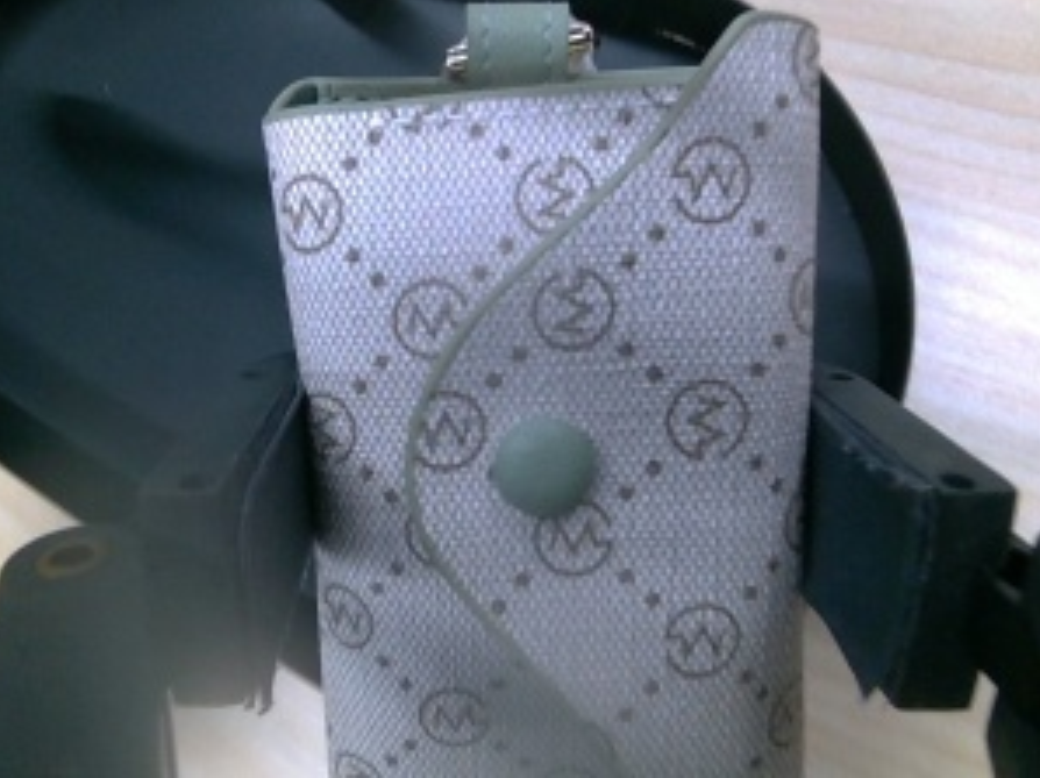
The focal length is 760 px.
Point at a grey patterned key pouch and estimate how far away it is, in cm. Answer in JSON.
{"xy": [546, 214], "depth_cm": 7.6}
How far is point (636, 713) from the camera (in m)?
0.083
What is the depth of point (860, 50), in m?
0.147
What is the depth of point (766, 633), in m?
0.082
